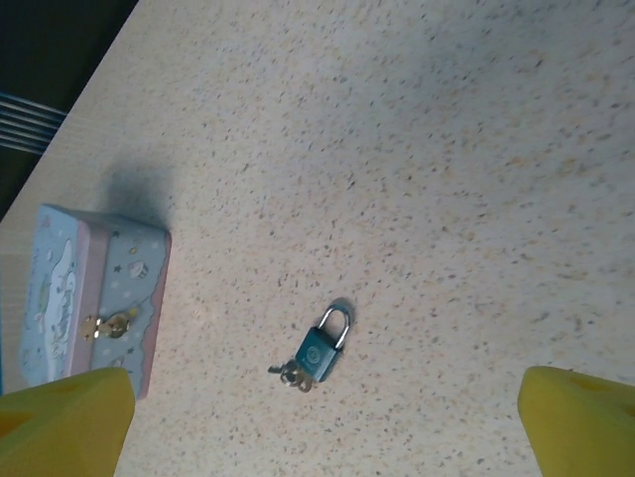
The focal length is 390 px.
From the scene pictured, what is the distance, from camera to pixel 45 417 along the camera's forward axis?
0.069 m

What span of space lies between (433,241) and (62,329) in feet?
1.026

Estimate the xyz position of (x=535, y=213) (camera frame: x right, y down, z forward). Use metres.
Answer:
(0.099, -0.013, 0.176)

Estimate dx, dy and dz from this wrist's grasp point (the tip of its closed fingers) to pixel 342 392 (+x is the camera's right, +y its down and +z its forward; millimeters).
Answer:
(13, 56, 143)

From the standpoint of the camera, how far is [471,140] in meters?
0.196

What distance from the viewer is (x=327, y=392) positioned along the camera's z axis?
0.242m

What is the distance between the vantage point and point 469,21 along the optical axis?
200 millimetres

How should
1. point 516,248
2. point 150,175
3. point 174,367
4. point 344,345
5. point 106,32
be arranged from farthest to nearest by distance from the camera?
point 106,32
point 150,175
point 174,367
point 344,345
point 516,248

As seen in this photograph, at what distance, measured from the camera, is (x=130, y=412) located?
0.096 m

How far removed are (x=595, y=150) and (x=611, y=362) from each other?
8.8cm

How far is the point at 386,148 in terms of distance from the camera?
0.745 ft

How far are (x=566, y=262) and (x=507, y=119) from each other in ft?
0.238

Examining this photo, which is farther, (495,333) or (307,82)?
(307,82)

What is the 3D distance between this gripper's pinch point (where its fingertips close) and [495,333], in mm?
123

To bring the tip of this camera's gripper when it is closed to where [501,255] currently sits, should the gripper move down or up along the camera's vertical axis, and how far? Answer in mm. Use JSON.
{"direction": "up", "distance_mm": 28}

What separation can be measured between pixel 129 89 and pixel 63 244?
20.7cm

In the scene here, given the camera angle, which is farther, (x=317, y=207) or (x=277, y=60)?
(x=277, y=60)

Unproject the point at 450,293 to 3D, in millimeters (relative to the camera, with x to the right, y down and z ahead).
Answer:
(68, 26, 198)

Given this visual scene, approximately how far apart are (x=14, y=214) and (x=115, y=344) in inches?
21.48

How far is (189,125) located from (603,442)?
1.204ft

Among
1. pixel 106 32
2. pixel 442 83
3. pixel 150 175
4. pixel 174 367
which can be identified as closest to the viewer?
pixel 442 83

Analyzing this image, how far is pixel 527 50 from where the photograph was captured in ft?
0.598

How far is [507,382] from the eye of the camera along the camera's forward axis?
179 mm

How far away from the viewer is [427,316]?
0.673ft

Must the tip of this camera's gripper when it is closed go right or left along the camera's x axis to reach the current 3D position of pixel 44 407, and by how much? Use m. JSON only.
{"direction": "left", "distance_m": 0.053}

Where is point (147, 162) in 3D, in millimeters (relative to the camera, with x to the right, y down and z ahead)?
(-179, -83, 403)

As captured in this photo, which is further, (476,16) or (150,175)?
(150,175)
